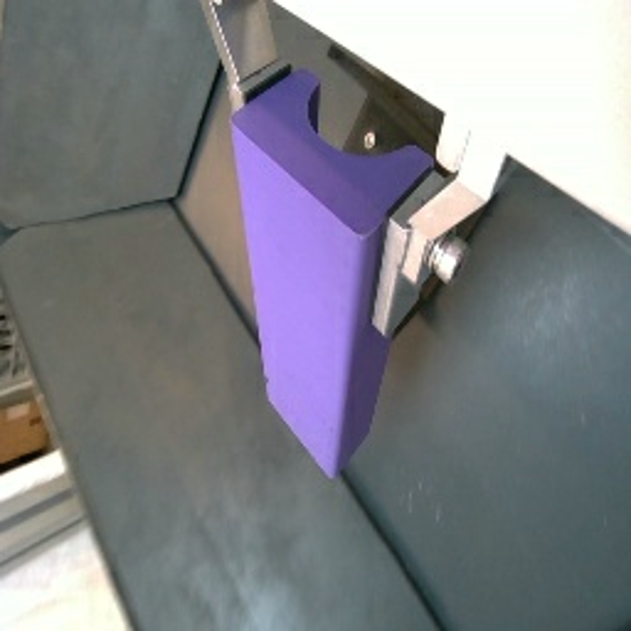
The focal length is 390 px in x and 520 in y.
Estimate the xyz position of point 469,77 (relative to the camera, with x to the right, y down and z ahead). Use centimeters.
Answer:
(3.0, -3.3, 7.1)

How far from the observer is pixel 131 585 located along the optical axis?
1.126 ft

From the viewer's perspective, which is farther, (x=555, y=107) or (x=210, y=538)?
(x=210, y=538)

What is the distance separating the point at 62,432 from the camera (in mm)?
395

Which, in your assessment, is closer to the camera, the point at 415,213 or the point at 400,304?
the point at 415,213

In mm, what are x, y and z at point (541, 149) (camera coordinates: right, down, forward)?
(41, -22, 67)

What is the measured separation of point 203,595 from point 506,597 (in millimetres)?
250

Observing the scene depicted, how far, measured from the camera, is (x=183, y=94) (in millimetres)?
422

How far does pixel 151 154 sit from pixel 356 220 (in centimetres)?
41.6

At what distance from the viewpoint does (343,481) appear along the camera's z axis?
36.2cm

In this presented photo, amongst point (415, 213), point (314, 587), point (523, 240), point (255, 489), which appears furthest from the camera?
point (255, 489)

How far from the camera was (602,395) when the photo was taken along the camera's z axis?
0.815 ft

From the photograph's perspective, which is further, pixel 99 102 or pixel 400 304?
pixel 99 102

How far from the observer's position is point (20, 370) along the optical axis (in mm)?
1195

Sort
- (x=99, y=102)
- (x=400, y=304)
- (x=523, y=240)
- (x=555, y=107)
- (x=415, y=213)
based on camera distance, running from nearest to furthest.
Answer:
(x=555, y=107) < (x=415, y=213) < (x=400, y=304) < (x=523, y=240) < (x=99, y=102)

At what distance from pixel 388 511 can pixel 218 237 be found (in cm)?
28.4

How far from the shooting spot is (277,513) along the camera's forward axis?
35.5cm

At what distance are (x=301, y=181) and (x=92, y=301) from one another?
0.41 meters

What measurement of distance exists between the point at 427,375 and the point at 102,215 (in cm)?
42.0

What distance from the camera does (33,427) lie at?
2349 mm

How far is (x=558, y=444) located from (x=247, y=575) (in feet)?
0.86

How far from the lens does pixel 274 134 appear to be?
12.1 cm

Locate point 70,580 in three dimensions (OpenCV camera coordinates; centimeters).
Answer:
(-25.8, 21.5, 41.2)
